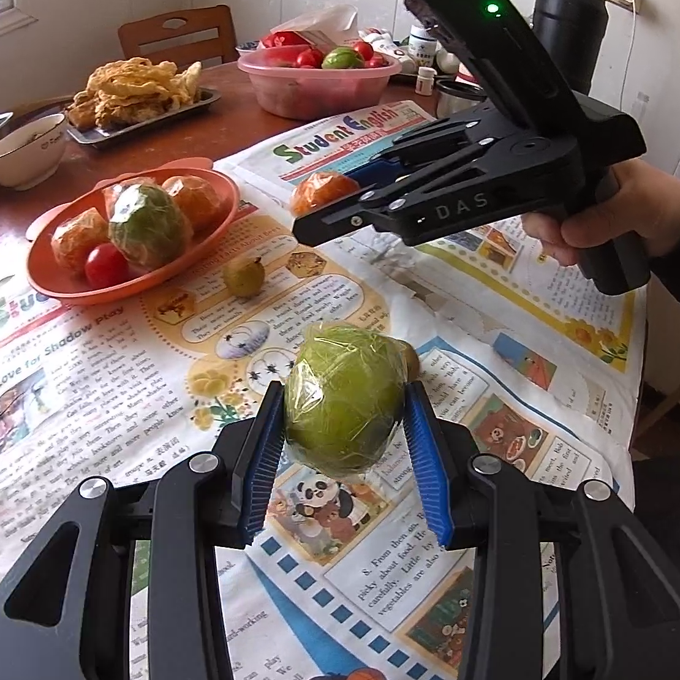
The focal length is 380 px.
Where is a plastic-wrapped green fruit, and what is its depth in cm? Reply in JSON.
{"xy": [345, 386], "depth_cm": 10.0}
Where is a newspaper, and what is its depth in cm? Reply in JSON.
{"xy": [372, 590], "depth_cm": 11.2}
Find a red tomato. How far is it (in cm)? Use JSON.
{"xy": [106, 267], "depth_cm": 19.0}
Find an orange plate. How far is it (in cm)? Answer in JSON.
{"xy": [45, 275], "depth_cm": 18.4}
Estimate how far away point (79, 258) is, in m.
0.195
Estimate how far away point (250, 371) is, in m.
0.177
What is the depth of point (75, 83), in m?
0.840
